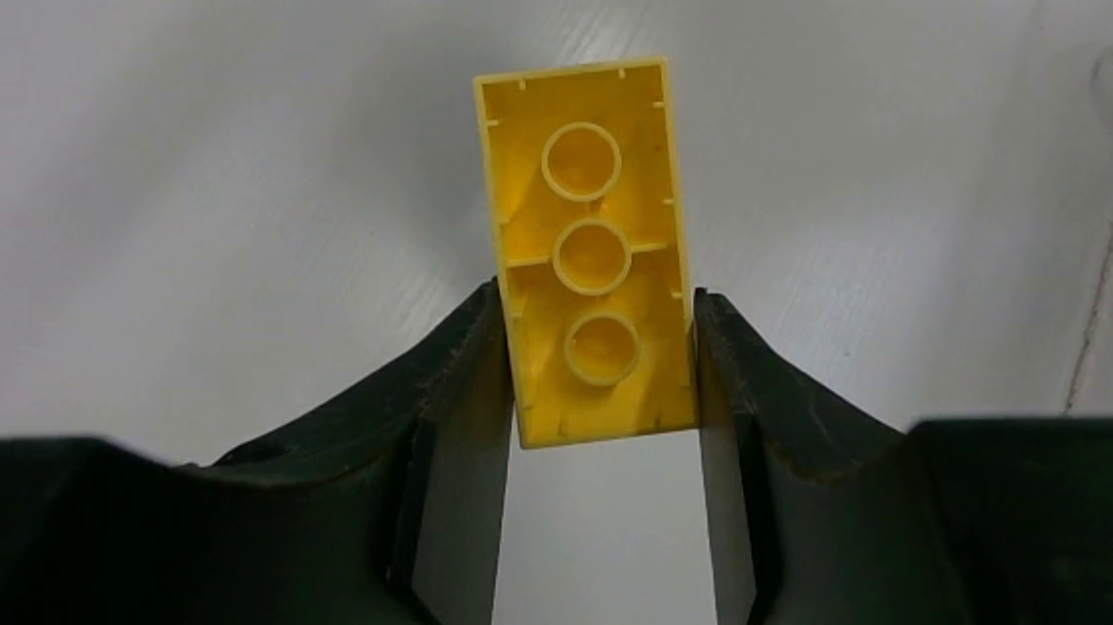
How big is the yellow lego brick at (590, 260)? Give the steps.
Physical span ~ 6.2 cm
Edge pixels: (569, 69), (611, 438)
Span in the image = sqrt((611 - 569)**2 + (438 - 69)**2) = 371 px
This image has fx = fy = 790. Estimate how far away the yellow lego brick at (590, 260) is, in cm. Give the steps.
Distance = focal length * physical span / span in the image = 790 * 6.2 / 371 = 13.2 cm
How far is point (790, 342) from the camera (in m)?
0.373
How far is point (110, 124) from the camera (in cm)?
32.4
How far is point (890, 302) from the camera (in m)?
0.391
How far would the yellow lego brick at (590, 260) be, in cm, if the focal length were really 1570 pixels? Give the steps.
Distance = focal length * physical span / span in the image = 1570 * 6.2 / 371 = 26.2 cm
